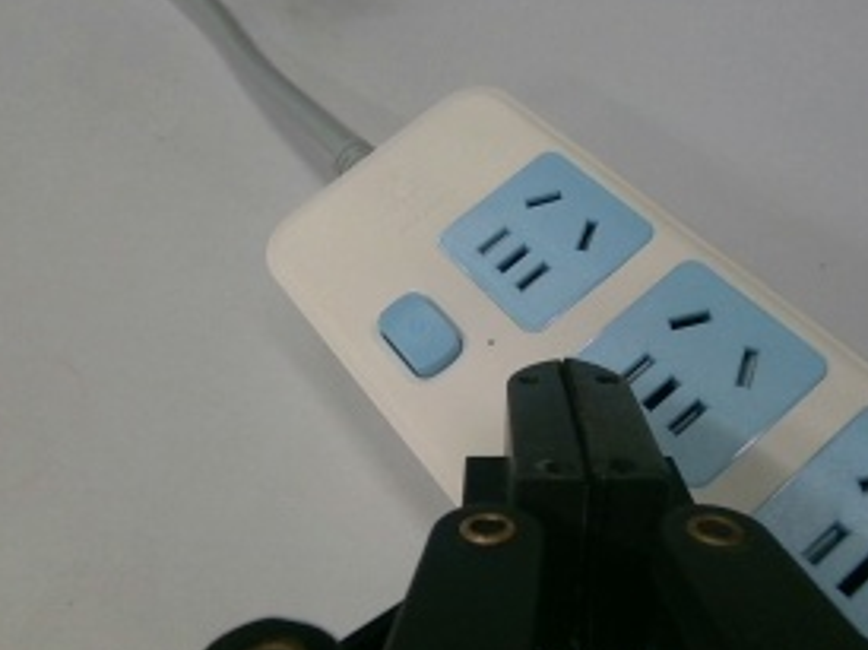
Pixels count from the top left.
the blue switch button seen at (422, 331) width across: 1.3 centimetres
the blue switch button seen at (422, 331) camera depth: 13.7 centimetres
